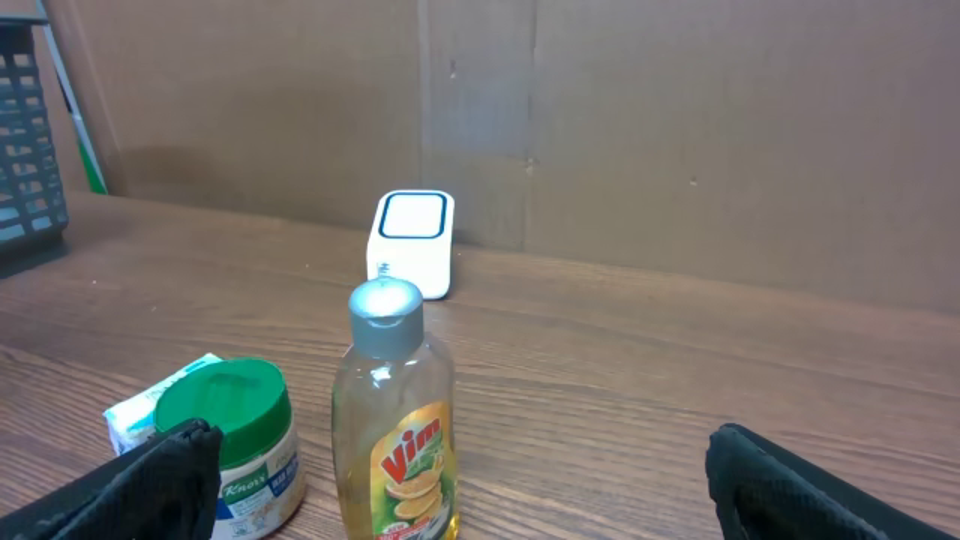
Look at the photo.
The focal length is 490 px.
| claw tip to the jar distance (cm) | 21.7 |
